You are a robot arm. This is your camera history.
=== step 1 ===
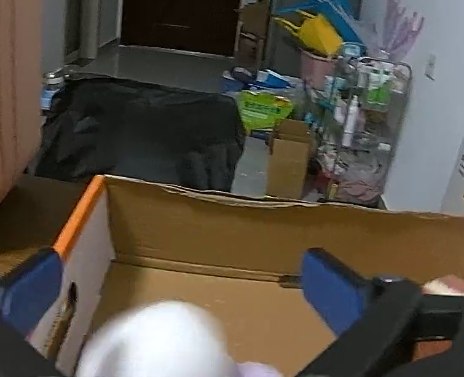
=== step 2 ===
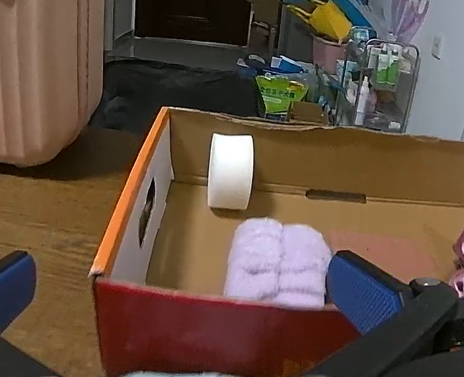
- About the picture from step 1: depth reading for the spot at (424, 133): 164.5 cm
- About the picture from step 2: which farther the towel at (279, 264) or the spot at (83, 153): the spot at (83, 153)
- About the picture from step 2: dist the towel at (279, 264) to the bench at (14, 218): 21.7 cm
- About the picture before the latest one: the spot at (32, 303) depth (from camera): 11.2 cm
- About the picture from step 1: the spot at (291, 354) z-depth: 28.2 cm
